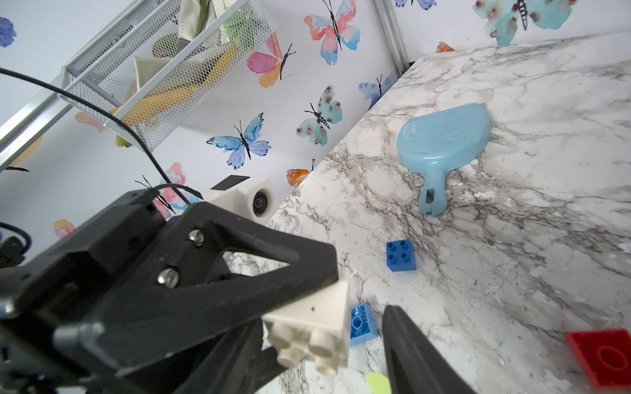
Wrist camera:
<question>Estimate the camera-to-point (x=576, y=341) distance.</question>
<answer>16.4 centimeters.</answer>
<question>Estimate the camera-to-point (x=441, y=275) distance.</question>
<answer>25.9 centimeters.</answer>
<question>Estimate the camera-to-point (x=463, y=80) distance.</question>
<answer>43.1 centimeters.</answer>
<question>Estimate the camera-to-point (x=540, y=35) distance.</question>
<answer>37.7 centimeters.</answer>
